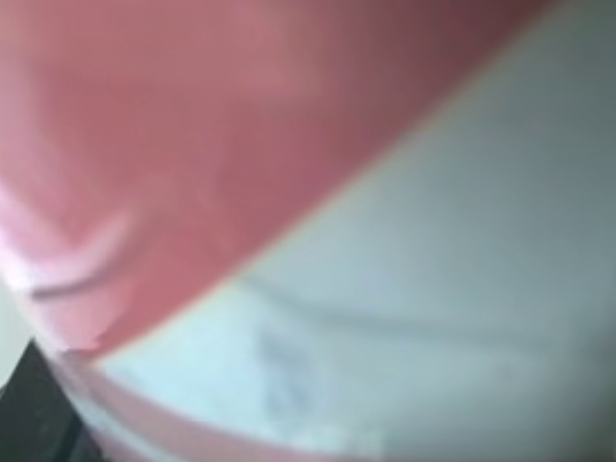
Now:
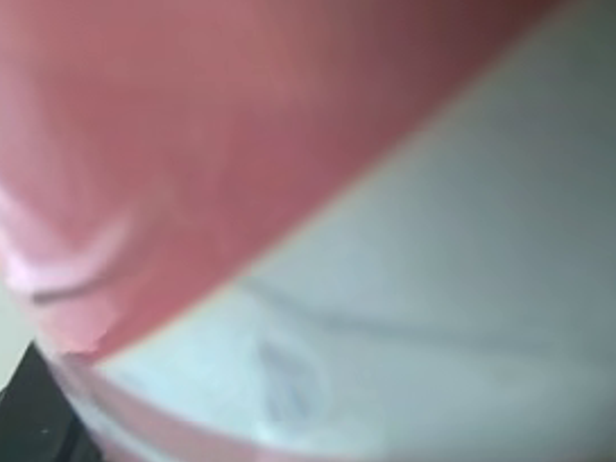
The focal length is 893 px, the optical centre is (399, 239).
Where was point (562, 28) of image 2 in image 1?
moved
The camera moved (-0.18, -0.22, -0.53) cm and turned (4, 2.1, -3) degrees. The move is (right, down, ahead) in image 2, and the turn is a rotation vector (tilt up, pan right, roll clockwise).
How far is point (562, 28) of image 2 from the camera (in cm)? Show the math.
In image 1: it moved, so can't triangulate
Depth by eye ≈ 4.5 cm
